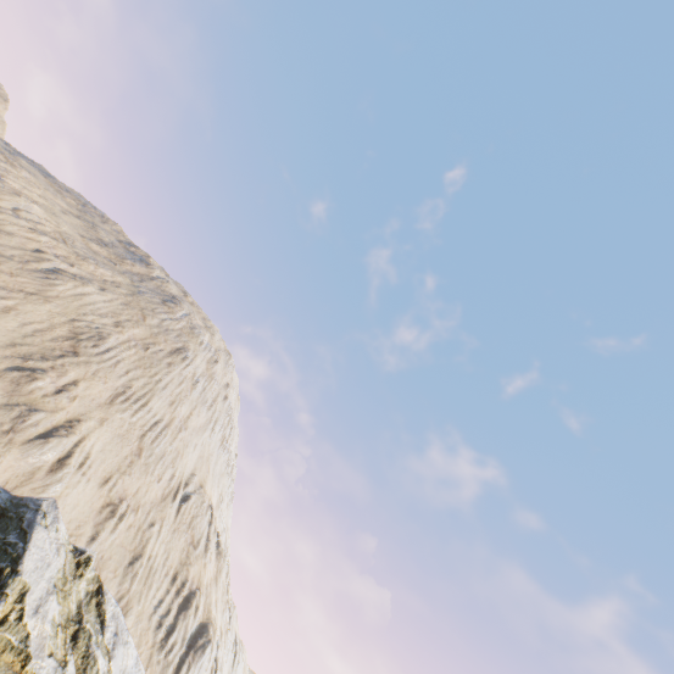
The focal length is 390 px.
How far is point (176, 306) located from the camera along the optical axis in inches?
2754

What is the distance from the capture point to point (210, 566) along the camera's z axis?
49522 mm

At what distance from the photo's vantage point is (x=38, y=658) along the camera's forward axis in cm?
1231

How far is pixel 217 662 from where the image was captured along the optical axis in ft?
134

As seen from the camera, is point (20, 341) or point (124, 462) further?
point (124, 462)

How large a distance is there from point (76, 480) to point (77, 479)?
0.19 meters

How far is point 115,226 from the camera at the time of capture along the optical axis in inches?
3087

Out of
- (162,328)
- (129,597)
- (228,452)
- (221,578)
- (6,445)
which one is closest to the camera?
(6,445)

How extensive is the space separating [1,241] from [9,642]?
131ft

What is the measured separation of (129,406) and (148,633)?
2152cm

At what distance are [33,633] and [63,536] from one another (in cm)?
363

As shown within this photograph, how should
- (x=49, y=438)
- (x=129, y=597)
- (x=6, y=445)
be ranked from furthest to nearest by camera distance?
1. (x=129, y=597)
2. (x=49, y=438)
3. (x=6, y=445)

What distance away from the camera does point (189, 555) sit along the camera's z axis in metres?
46.1

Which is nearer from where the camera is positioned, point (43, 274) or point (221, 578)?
point (43, 274)

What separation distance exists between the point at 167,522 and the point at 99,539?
1166 centimetres

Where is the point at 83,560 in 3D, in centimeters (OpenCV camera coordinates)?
(-1007, 874, 1609)

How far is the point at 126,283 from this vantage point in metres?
60.3

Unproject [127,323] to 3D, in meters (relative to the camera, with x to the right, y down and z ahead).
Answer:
(-27.82, -1.89, 52.13)

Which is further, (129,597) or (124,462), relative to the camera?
(124,462)

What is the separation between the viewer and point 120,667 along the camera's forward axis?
1539 centimetres

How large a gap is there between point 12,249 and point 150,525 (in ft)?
102

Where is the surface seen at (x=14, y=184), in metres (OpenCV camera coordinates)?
(-40.11, -18.90, 48.71)

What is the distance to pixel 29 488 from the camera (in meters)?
28.6
